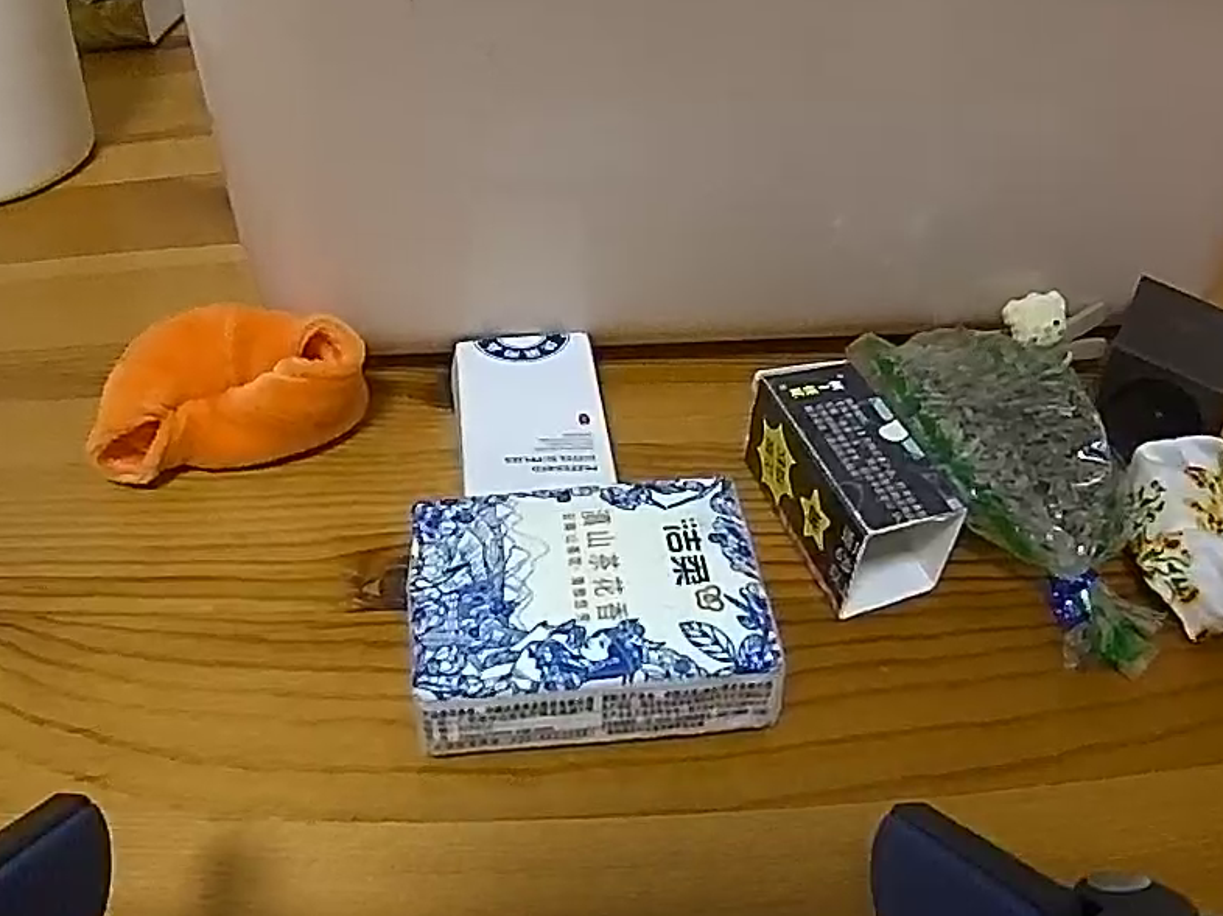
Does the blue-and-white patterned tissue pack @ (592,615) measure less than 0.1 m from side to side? yep
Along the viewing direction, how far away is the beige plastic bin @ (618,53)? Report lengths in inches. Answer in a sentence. From the lens, the beige plastic bin @ (618,53) is about 8.5 in away.
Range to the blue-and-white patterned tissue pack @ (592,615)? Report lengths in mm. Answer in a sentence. The camera sees the blue-and-white patterned tissue pack @ (592,615) at a depth of 200 mm.
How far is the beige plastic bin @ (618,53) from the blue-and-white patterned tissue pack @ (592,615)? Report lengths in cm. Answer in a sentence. The distance of the beige plastic bin @ (618,53) from the blue-and-white patterned tissue pack @ (592,615) is about 11.1 cm.
